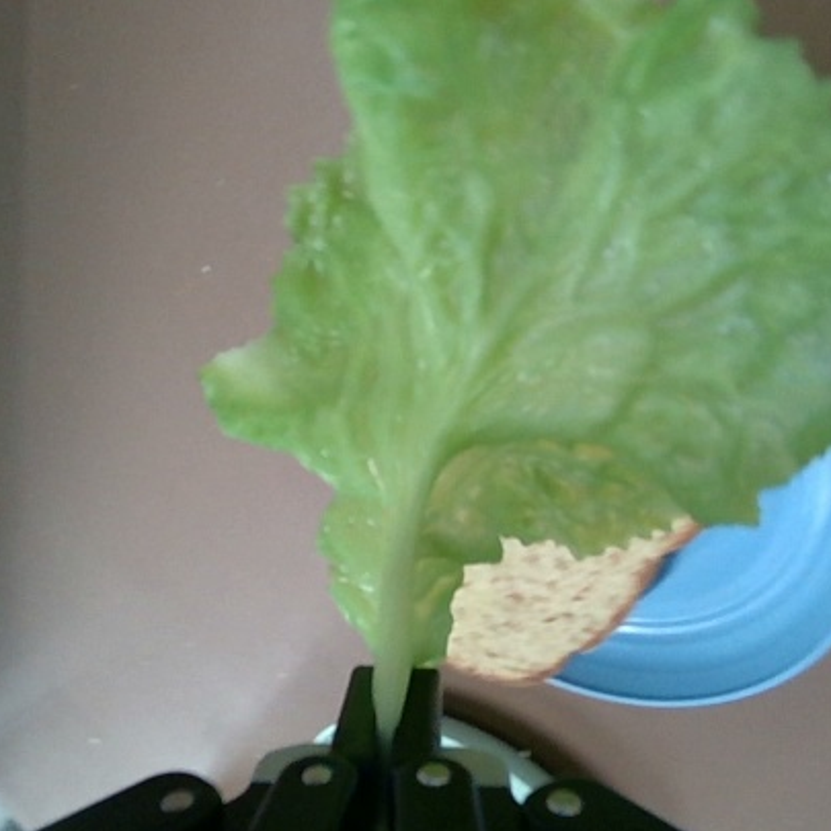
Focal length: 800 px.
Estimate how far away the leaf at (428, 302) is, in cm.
13.0
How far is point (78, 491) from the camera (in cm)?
49.9
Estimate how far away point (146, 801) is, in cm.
10.9
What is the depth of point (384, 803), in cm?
12.8
